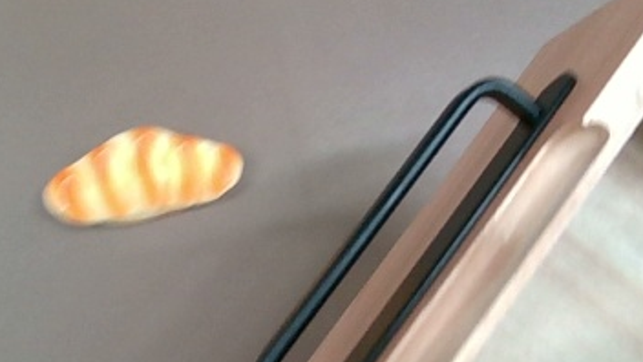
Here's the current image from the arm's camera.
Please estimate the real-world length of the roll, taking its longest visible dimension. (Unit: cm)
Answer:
approximately 13.7 cm
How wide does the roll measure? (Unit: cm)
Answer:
approximately 6.1 cm
